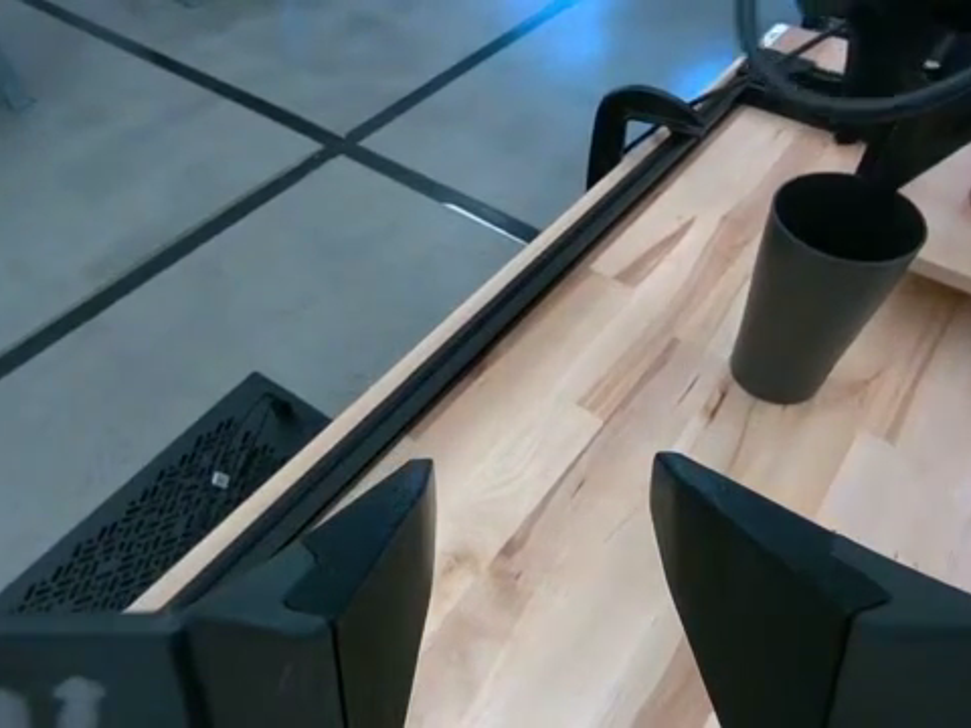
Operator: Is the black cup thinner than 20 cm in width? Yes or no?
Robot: yes
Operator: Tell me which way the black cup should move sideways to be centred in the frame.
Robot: left
